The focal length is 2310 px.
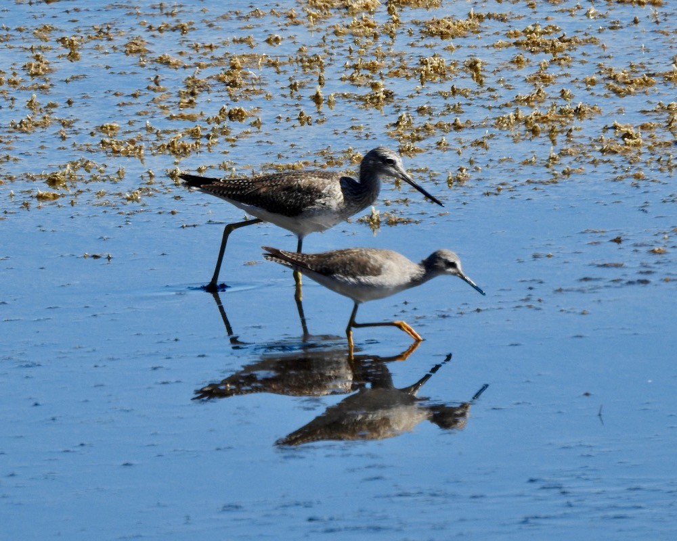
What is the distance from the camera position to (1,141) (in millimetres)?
28984

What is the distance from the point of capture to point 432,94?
3045cm

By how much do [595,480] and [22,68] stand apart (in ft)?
73.3

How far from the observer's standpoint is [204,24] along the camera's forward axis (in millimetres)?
37969

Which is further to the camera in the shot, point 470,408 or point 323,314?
point 323,314

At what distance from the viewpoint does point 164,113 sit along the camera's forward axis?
30.5 metres

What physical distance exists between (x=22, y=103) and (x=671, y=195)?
11581mm

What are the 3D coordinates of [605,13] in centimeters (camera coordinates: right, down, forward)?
(416, -402, 3597)

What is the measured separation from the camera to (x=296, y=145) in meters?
27.5

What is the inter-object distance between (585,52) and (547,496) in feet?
66.4

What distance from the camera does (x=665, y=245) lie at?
20750mm

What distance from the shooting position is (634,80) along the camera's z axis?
29906 millimetres

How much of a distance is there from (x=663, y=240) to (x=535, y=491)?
8087 millimetres

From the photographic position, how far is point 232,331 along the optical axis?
1903 cm

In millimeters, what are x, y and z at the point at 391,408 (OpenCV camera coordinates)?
(365, 951, 15852)

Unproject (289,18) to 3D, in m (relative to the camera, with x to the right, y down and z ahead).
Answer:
(-0.81, -4.14, 37.87)

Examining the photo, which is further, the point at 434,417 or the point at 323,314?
the point at 323,314

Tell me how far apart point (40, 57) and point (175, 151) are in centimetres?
805

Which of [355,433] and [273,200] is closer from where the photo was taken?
[355,433]

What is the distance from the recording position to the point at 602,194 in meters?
23.5

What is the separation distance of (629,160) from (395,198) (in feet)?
8.67

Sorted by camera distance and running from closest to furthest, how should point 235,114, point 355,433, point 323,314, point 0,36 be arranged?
1. point 355,433
2. point 323,314
3. point 235,114
4. point 0,36

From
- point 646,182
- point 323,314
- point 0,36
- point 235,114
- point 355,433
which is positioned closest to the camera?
point 355,433
